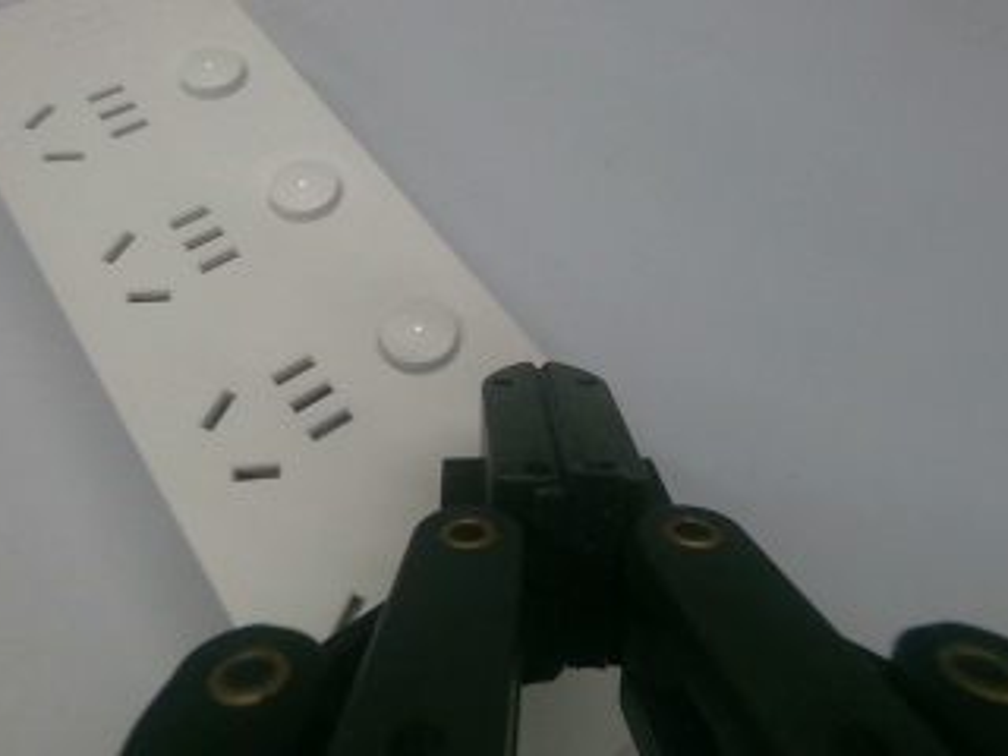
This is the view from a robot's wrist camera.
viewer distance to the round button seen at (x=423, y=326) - 12.3 cm.
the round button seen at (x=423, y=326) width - 1.4 cm.
